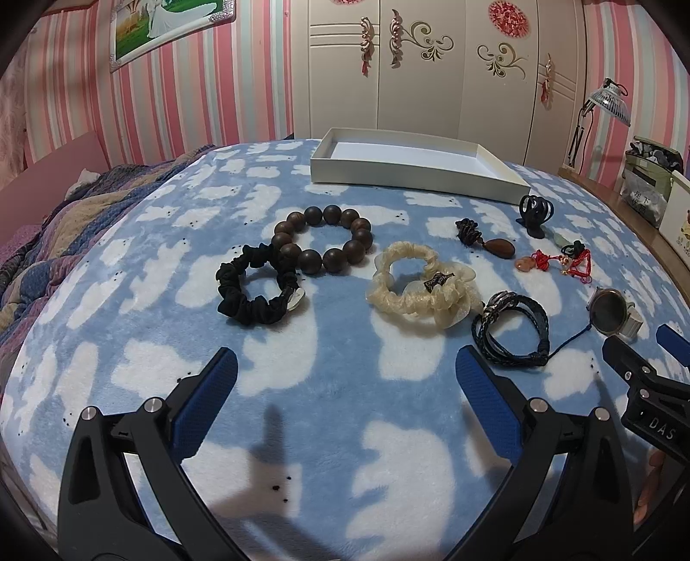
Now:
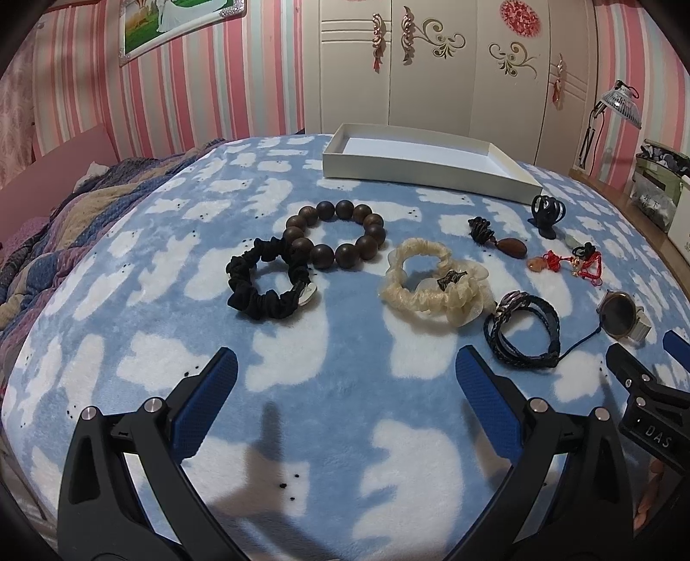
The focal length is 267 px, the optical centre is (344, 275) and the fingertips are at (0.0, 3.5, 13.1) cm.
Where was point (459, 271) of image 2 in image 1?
[446, 273]
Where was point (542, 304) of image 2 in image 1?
[531, 304]
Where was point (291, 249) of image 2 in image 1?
[280, 255]
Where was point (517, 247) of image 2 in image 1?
[505, 248]
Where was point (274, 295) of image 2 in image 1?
[263, 301]
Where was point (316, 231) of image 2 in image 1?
[304, 236]
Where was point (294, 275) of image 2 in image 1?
[282, 280]
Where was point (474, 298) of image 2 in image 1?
[460, 299]
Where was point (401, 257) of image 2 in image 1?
[387, 261]
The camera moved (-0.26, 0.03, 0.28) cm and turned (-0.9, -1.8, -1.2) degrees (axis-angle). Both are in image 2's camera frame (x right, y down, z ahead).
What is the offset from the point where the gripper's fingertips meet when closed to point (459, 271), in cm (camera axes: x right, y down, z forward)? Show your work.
Match in image 1: (446, 273)
Lens distortion: small
Without the rotation = (446, 273) rotated by (0.9, 1.8, 1.2) degrees = (456, 271)
Parallax in x = 456 - 459 = -3 px, too small to triangulate
Depth by eye: about 18.7 cm
Right of the camera: about 8.6 cm
Down from the camera: about -0.3 cm
Offset = (right, down, depth) - fingertips = (8.6, -0.3, 18.7) - (0.0, 3.5, 13.1) = (8.6, -3.8, 5.6) cm
Would closing now pinch that exact spot? no
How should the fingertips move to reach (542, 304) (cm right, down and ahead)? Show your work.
Match in image 1: (531, 304)
Lens distortion: too large to triangulate
Depth by eye: about 16.5 cm
Right of the camera: about 15.4 cm
Down from the camera: about 2.3 cm
Offset = (right, down, depth) - fingertips = (15.4, 2.3, 16.5) - (0.0, 3.5, 13.1) = (15.4, -1.2, 3.4) cm
Would closing now pinch that exact spot? no
